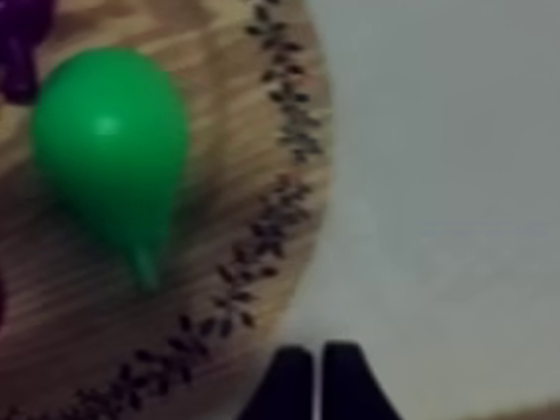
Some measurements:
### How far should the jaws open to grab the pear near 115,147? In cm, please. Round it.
approximately 7 centimeters

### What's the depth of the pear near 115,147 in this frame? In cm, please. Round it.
approximately 26 centimeters

